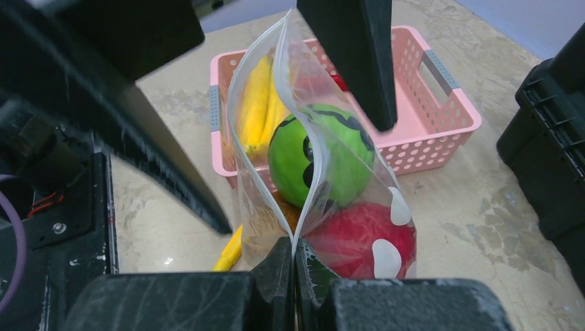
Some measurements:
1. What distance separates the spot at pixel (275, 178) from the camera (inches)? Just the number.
8.4
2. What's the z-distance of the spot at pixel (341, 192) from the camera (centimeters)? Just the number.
17.2
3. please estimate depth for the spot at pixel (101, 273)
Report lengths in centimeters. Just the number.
33.5
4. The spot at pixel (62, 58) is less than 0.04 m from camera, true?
no
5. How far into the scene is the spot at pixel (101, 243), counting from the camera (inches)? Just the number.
14.0
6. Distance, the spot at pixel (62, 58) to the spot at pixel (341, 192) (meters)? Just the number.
0.135
